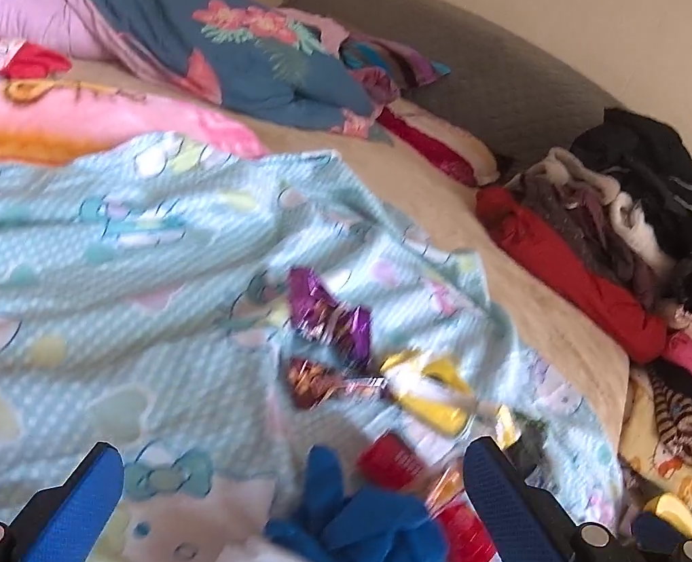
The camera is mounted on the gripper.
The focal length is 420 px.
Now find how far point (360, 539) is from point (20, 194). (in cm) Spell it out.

Twenty-nine centimetres.

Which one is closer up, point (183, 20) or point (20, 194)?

Point (20, 194).

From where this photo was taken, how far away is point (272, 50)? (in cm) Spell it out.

Seventy-three centimetres.

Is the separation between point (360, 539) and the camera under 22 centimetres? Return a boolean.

True

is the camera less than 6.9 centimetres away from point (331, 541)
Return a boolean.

False

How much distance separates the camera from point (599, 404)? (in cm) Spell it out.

Forty-eight centimetres.

